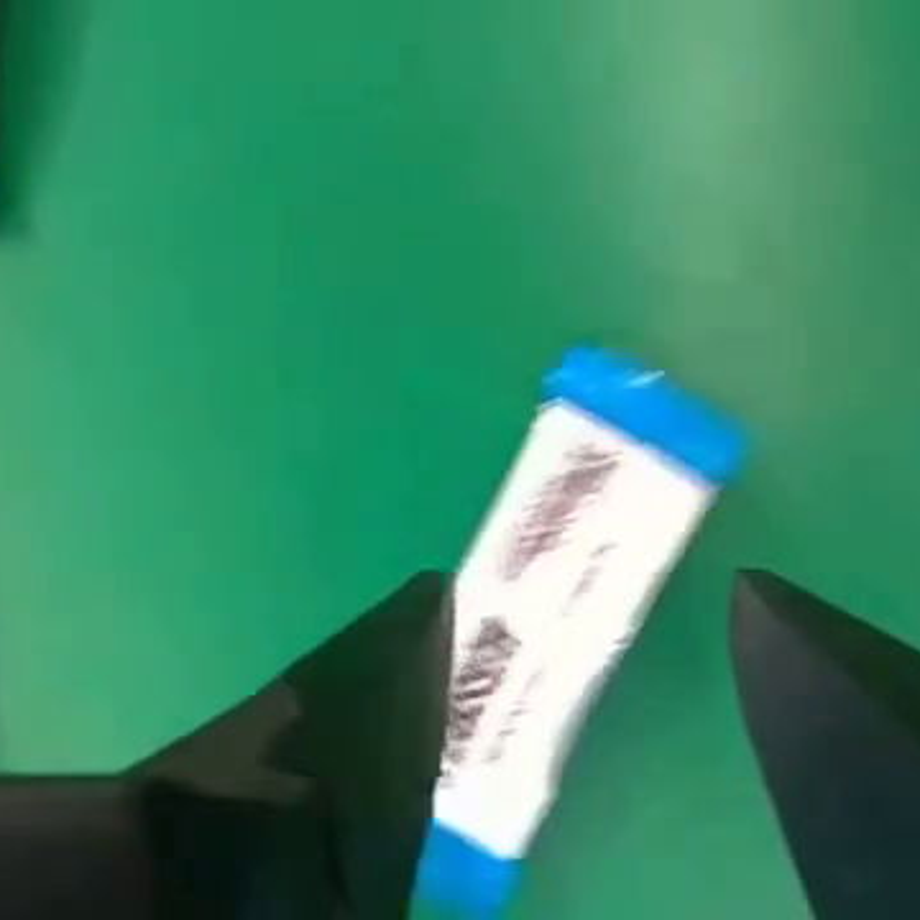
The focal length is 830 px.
fingertip plane to the white-and-blue bar @ <560, 576> - 1.1 in.
gripper lateral delta to the white-and-blue bar @ <560, 576> - 0.2 in to the left.
